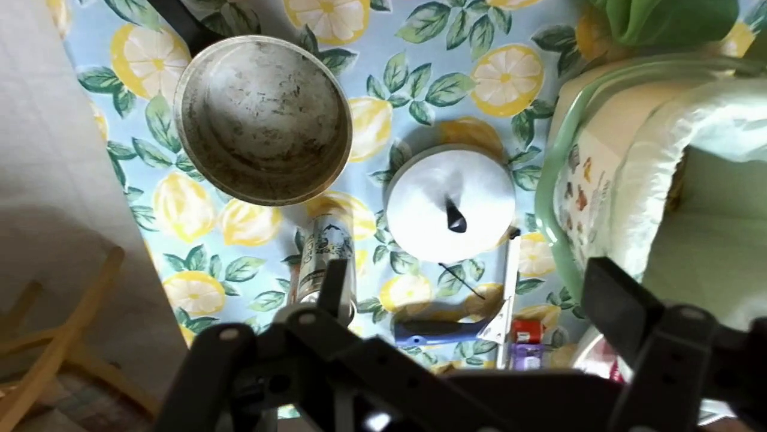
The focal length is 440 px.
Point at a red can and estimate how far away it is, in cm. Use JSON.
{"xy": [525, 327], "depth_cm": 64.9}
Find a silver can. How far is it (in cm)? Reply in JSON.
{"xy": [328, 245], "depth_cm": 44.5}
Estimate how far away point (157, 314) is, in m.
1.572
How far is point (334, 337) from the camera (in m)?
0.106
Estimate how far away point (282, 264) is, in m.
0.560
